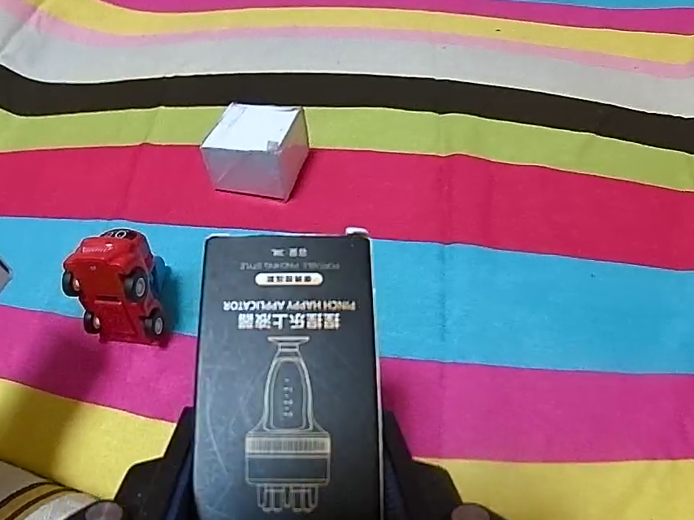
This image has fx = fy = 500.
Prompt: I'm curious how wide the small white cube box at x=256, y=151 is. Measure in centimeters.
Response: about 6 centimeters

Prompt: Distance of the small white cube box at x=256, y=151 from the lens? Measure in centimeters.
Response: about 24 centimeters

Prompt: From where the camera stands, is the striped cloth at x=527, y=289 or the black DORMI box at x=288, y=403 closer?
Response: the black DORMI box

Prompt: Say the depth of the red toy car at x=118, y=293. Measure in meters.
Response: about 0.20 meters

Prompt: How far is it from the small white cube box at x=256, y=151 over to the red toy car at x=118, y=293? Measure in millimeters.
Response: about 99 millimeters

